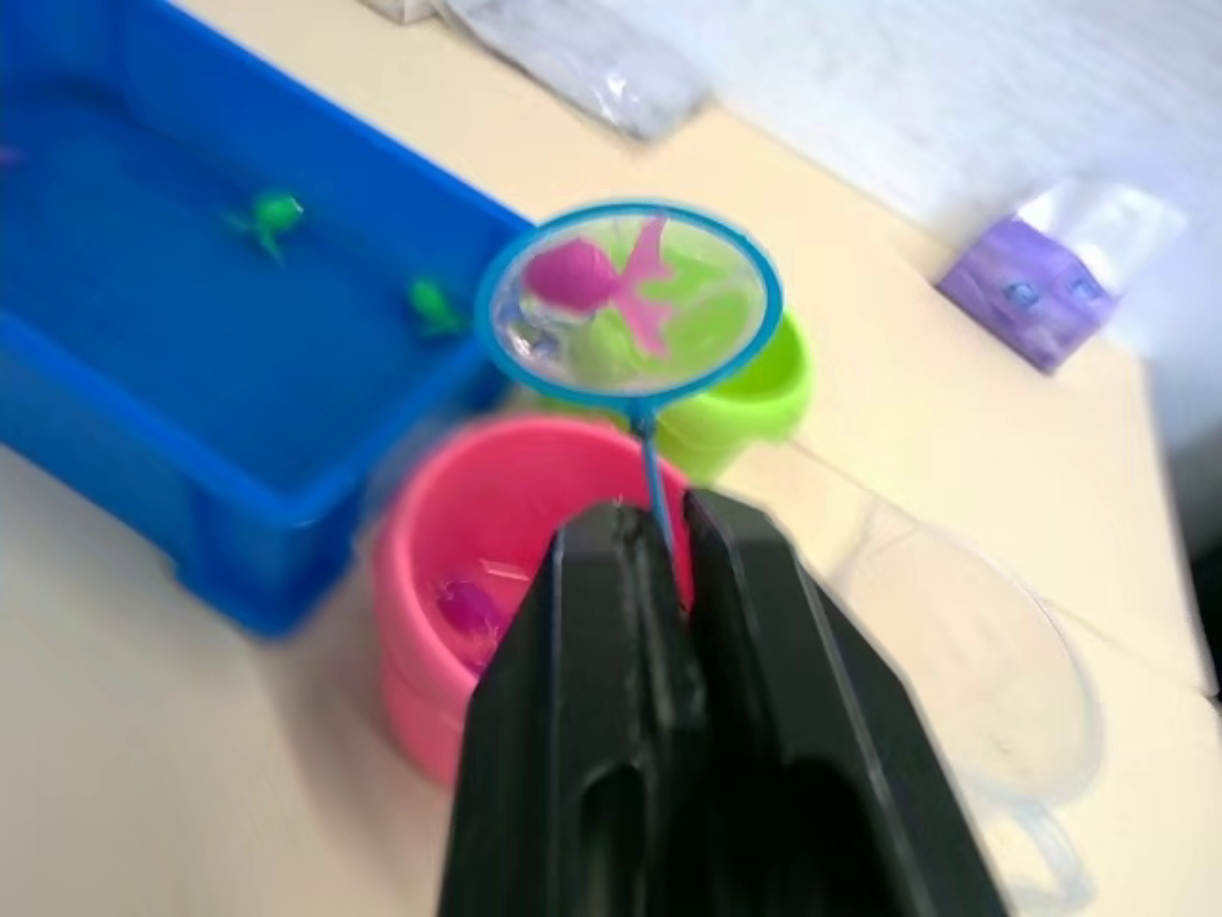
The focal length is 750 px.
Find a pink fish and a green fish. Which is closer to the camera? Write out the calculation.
Pink fish: at (562, 266), depth ≈ 18.9 cm
Green fish: at (277, 211), depth ≈ 36.6 cm
Depths: 18.9 < 36.6
Closer: pink fish
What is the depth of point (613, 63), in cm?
64.4
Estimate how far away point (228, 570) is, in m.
0.253
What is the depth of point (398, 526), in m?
0.210
